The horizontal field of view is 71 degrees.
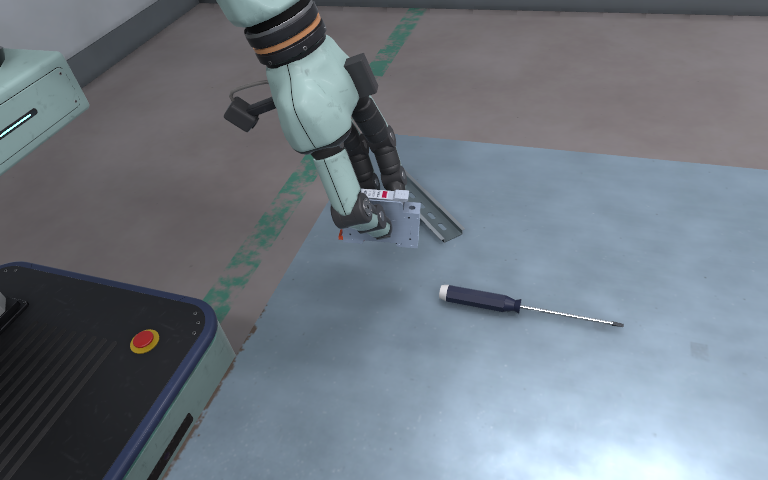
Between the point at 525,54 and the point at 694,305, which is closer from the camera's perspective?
the point at 694,305

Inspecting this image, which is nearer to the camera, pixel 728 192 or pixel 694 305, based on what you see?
pixel 694 305

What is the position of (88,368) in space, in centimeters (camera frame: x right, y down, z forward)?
(-47.7, 20.7, 86.6)

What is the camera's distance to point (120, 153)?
1.822m

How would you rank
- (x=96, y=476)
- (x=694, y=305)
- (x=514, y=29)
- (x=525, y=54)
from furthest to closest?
(x=514, y=29), (x=525, y=54), (x=96, y=476), (x=694, y=305)

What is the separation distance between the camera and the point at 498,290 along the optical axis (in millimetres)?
587

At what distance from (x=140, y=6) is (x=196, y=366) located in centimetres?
218.9

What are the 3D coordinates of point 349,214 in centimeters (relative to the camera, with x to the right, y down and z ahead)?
(-2.9, -2.2, 45.8)

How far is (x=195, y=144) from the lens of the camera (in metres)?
1.815

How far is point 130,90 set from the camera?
215.9 cm

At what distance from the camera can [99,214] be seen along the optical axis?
1.588 m

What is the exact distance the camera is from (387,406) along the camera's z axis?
1.645 feet

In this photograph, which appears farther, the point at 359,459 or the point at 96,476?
the point at 96,476

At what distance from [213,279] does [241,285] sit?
0.082m

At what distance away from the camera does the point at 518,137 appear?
1.652 meters

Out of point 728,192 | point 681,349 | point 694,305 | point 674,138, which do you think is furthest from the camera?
point 674,138

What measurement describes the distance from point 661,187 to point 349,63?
46.1 centimetres

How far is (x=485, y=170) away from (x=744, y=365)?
37.8cm

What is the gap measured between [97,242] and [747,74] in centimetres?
209.7

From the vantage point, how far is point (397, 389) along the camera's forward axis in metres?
0.513

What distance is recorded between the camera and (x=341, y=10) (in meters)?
2.541

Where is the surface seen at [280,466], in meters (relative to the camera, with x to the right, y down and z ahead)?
(-0.091, 0.199, 0.471)

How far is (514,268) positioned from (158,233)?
46.56 inches
